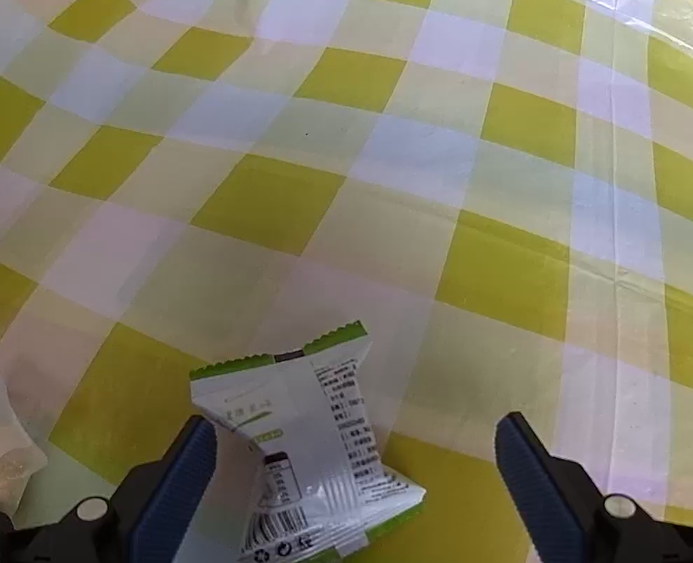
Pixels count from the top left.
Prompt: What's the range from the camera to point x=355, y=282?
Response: 17.2 centimetres

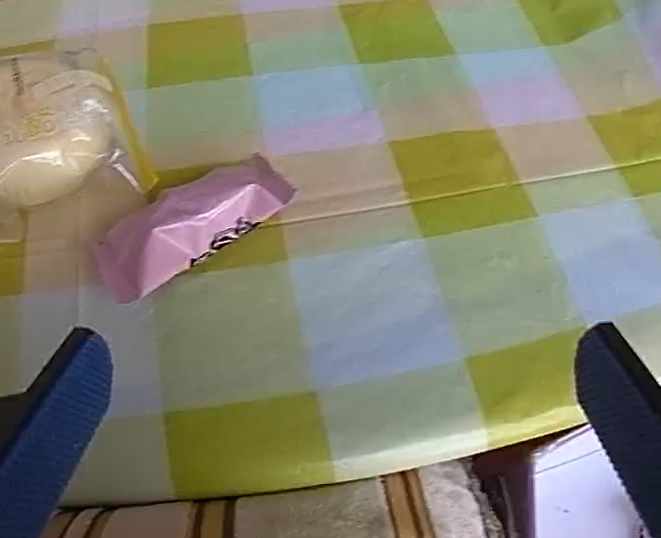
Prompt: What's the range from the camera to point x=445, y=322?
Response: 23.4 centimetres

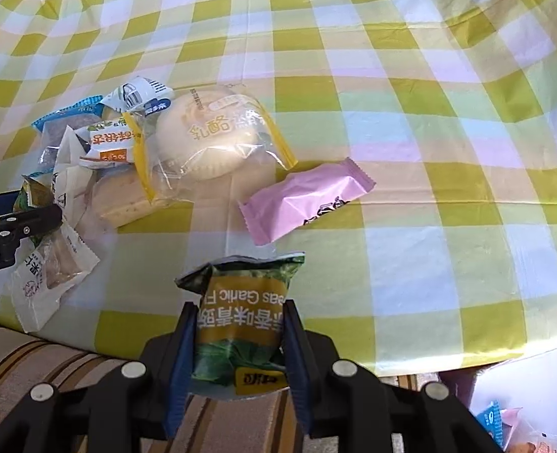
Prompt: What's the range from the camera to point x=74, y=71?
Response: 34.3 centimetres

